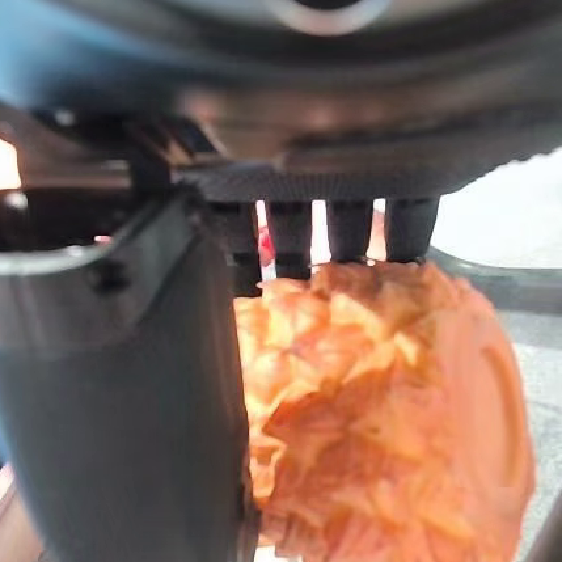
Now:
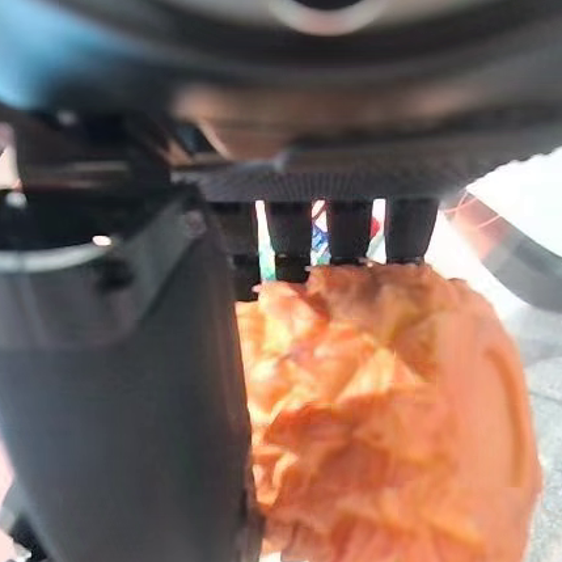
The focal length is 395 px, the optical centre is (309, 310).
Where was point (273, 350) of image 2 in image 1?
moved
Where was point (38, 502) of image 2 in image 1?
on the gripper
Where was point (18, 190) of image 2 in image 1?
on the gripper
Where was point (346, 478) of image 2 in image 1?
moved
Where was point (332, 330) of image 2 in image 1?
moved
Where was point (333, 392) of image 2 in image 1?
moved
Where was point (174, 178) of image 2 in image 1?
on the gripper
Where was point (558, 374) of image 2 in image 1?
hidden
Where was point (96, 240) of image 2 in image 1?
on the gripper
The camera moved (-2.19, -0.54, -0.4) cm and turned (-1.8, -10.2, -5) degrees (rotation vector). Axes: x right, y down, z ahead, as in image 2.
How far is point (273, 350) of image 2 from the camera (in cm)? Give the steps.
In image 1: it moved, so can't triangulate
Depth ≈ 10.7 cm
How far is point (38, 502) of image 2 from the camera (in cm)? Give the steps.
In image 1: it moves with the camera, so can't triangulate
Depth ≈ 5.5 cm
